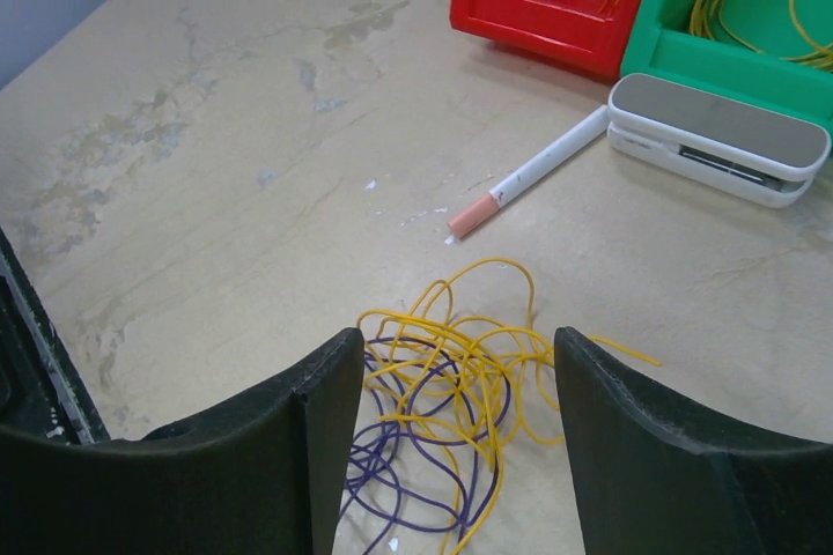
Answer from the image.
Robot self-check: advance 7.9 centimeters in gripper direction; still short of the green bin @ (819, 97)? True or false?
True.
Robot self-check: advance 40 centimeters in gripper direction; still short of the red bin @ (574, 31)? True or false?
False.
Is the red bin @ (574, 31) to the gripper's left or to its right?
right
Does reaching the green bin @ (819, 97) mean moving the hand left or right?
right
